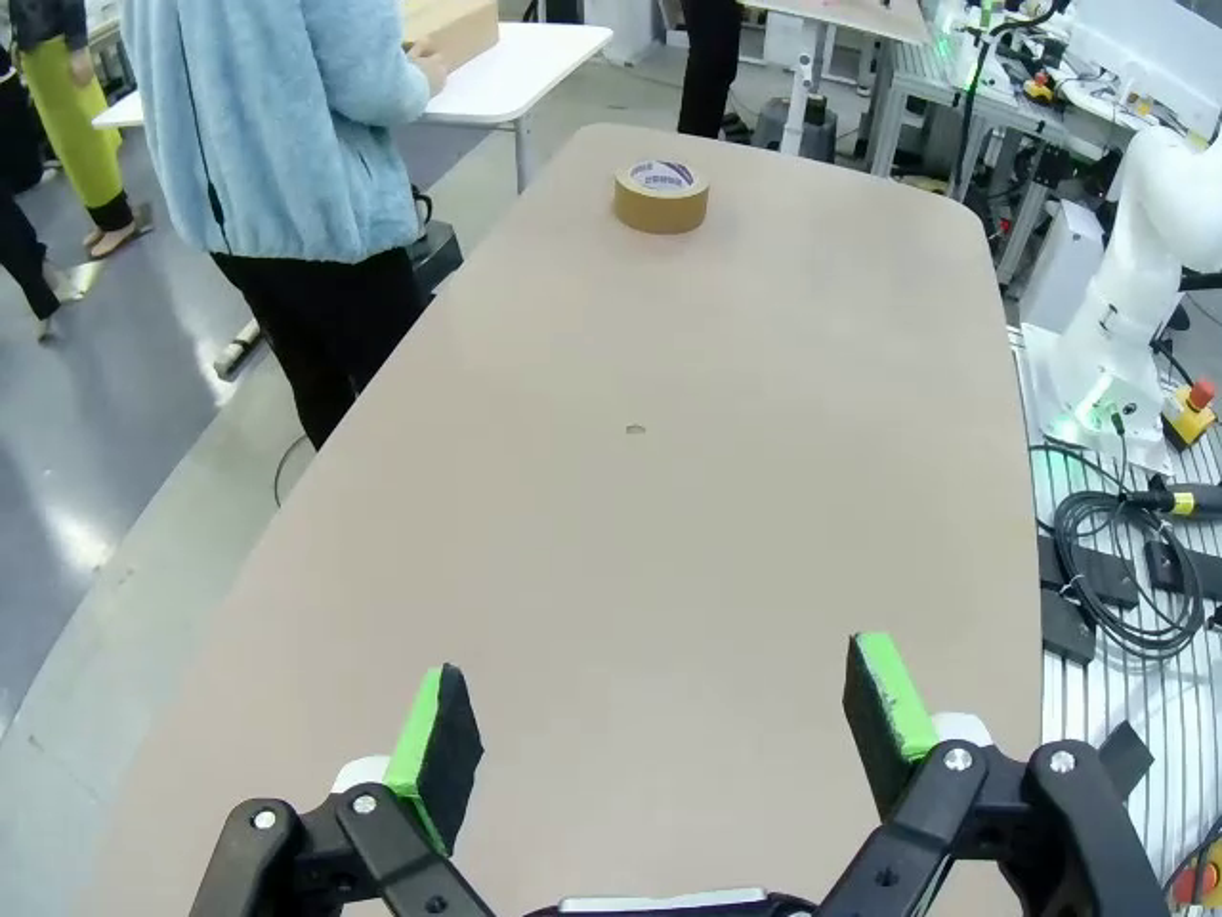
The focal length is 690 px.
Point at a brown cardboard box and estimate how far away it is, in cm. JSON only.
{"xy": [461, 27], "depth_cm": 112.0}
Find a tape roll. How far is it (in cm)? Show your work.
Location: (659, 195)
Edge pixels: (615, 197), (707, 197)
Size in the image = 707 - 615 = 92 px
Real size: about 10.4 cm
Depth = focal length * real size / size in the image = 690 * 10.4 / 92 = 78.0 cm
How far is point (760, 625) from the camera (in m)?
0.457
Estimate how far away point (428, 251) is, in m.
1.557
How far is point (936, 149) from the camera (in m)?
2.301
